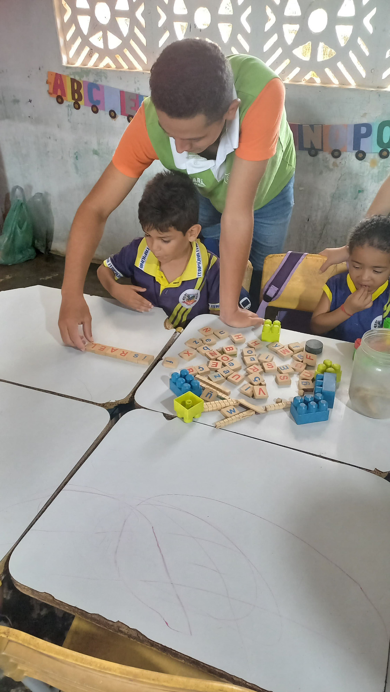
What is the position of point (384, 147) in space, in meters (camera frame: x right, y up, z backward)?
(0.92, 0.97, -2.36)

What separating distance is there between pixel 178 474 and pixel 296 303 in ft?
3.26

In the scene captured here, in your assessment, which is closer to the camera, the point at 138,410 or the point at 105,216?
the point at 138,410

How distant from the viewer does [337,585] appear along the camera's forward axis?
770 mm

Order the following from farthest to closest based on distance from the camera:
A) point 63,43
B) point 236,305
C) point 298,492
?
point 63,43
point 236,305
point 298,492

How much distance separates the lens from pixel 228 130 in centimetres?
129

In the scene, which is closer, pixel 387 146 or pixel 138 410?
pixel 138 410

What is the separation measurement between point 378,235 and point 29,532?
4.27ft

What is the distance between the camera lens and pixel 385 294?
5.31ft

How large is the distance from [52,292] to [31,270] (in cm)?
188

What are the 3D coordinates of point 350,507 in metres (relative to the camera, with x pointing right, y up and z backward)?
(0.29, -0.30, -0.90)

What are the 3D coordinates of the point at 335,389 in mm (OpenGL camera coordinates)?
(333, -103, -1150)

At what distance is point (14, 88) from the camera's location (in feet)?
10.1

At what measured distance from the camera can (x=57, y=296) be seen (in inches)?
63.9

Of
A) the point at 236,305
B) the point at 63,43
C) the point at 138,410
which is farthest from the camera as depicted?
the point at 63,43

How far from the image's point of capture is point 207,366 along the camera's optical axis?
4.17 ft

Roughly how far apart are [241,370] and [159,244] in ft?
1.93

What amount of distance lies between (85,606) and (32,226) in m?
3.21

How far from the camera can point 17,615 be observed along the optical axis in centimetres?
131

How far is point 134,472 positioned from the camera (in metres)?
0.95

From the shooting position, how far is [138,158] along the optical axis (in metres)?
1.44

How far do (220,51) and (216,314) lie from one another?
2.57ft

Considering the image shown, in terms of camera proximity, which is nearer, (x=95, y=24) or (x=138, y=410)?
(x=138, y=410)
